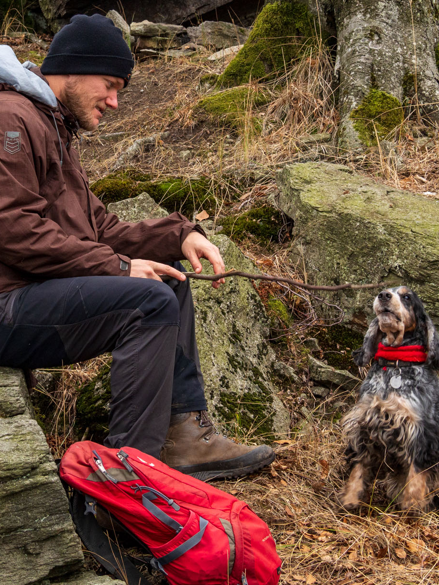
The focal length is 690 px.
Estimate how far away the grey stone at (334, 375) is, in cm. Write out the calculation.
Opposite edges: (307, 360), (361, 382)
Physical size ≈ 41.8 cm
Apparent size = √((361 − 307)² + (382 − 360)²) = 58 px
Depth = focal length × physical size ÷ apparent size = 690 × 41.8 ÷ 58 = 497.3 cm
